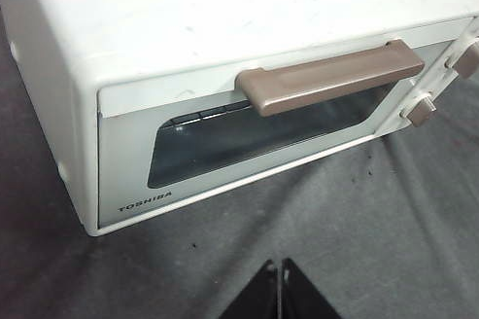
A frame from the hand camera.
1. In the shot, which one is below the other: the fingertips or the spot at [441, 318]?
The spot at [441, 318] appears below the fingertips in the shot.
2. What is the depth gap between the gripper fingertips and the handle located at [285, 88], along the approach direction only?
Depth-wise, along the approach, the handle located at [285, 88] lies in front of the fingers by 14.1cm.
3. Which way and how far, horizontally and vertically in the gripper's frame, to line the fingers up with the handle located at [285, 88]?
To center the handle located at [285, 88] on the tool axis, the gripper moves 0.2cm to the right and 2.5cm up.
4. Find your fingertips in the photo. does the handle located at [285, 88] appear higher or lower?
The handle located at [285, 88] is higher in the photo.
